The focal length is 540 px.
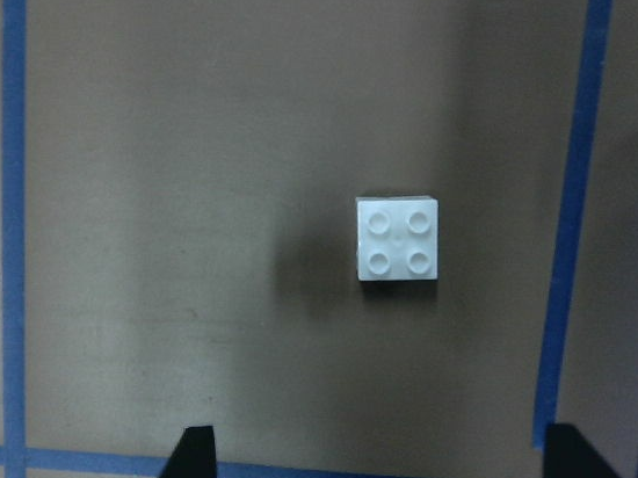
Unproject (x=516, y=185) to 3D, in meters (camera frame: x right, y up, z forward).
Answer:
(0.084, 0.023, 0.225)

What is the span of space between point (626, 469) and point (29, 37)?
323mm

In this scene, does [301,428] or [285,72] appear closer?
[285,72]

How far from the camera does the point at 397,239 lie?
0.703 ft

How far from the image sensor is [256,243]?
0.773 feet

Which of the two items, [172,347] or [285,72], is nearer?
[285,72]

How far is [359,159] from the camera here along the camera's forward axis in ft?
0.746

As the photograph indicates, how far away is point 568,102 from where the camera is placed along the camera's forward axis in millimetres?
218

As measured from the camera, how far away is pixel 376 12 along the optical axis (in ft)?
0.714

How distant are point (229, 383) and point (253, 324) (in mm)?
30

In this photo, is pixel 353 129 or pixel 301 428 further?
pixel 301 428

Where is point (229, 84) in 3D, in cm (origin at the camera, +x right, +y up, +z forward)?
(-3.7, 6.5, 22.5)

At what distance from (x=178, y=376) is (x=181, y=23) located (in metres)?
0.153

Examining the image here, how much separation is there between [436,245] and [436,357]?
2.28 inches

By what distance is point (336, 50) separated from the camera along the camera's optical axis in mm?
221

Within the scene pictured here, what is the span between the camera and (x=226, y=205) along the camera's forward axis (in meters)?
0.234

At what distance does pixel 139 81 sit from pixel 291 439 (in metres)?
0.171

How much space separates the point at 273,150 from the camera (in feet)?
0.750

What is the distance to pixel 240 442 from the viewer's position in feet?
0.821

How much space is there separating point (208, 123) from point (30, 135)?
0.249 ft

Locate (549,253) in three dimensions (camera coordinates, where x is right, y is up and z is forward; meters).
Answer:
(0.100, -0.006, 0.228)
